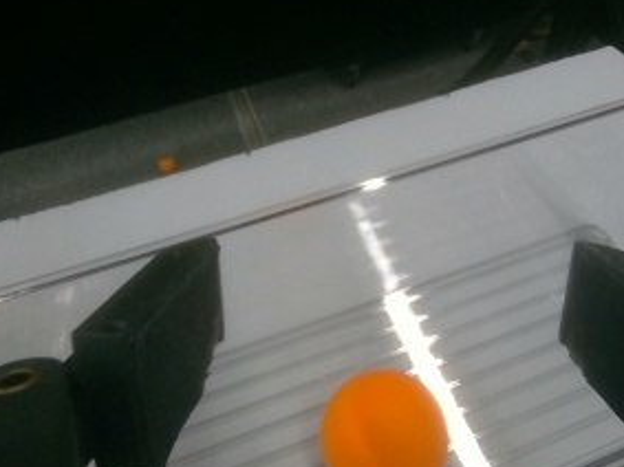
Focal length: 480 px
Input: how far away is the orange ball at (384, 430) from the camera in this shot
Round it.
Output: ~6 inches
Input: How far is pixel (146, 291) from where the picture was taken? Round it.
Output: ~3 inches
Input: If I'm looking through this camera, how far away is pixel (267, 135)? Round it.
Output: ~49 inches
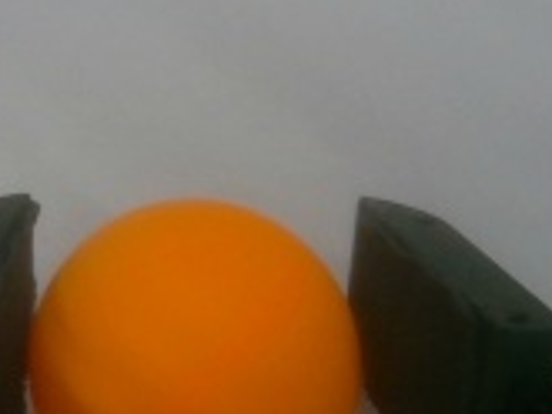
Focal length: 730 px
Input: how far away is the ball at (189, 358) from the camera in this shot
Round it.
Output: ~3 inches
Input: How far is pixel (336, 165) from where the picture was taken? Round it.
Output: ~5 inches
Input: If I'm looking through this camera, how far away is pixel (540, 121)? Round it.
Output: ~6 inches
